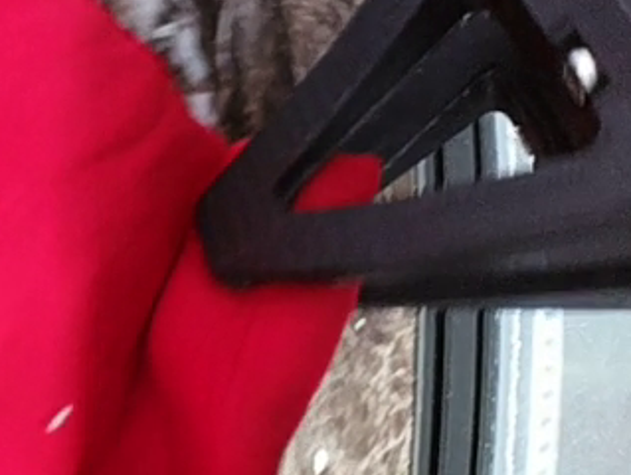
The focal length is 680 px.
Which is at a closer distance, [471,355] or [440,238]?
[440,238]

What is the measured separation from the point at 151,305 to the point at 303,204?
30 millimetres

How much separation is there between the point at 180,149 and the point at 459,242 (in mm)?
49

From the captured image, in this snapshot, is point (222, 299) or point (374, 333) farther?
point (374, 333)

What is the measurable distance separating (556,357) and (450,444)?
0.098m

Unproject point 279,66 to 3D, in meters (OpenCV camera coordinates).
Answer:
(-0.007, -0.037, 0.142)

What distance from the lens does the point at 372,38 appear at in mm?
101

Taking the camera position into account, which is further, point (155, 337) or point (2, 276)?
point (155, 337)

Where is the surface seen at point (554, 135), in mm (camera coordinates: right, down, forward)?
(45, -18, 121)

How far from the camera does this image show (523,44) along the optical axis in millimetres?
107

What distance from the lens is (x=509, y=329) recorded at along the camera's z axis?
231 mm

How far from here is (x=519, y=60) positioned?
116 millimetres

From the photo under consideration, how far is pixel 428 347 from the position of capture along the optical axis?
18.9 cm

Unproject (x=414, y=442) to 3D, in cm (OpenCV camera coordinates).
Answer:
(2.8, 5.7, 18.3)

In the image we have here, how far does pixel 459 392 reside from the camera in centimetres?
20.4

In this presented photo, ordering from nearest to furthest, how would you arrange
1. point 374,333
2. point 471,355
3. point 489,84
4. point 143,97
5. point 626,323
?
point 143,97
point 489,84
point 374,333
point 471,355
point 626,323

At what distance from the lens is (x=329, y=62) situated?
103 mm

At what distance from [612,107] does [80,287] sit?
0.076 m

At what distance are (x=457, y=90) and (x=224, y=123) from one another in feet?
0.146

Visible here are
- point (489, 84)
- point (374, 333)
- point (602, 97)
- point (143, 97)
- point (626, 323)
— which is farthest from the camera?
point (626, 323)

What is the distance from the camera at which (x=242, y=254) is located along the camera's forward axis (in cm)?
10.5

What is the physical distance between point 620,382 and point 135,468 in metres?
0.360

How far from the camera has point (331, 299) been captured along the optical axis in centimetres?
10.5
